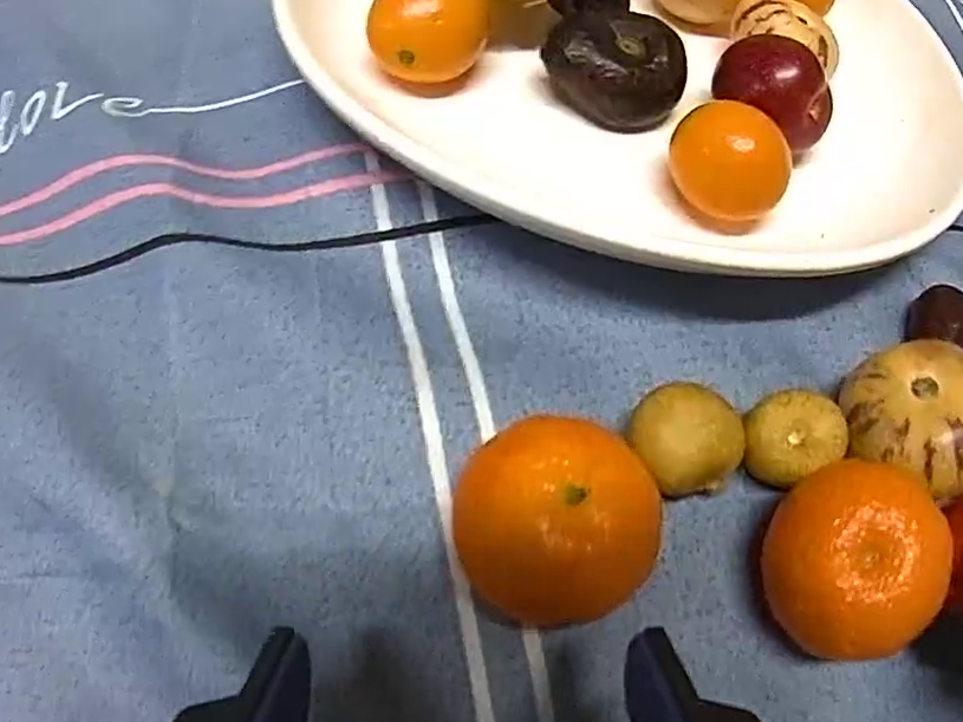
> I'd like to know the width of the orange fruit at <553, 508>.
about 0.042 metres
